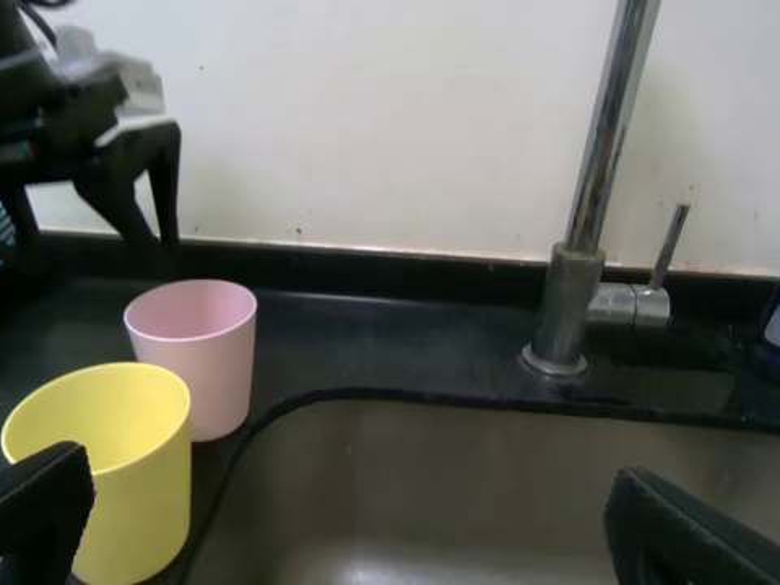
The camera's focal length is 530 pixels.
1. What lateral direction should the gripper take to retreat from the tap seen at 595,195?
left
2. Is the pink cup seen at 197,369 offset to the right relative to the end effector?
no
3. in the photo, does the pink cup seen at 197,369 have to go down or up to get to the tap seen at 595,195?
up
